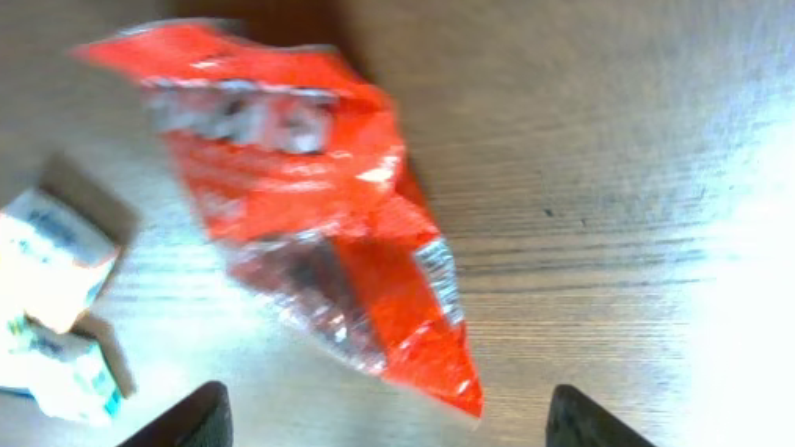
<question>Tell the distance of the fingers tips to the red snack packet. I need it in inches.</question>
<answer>approximately 3.5 inches</answer>
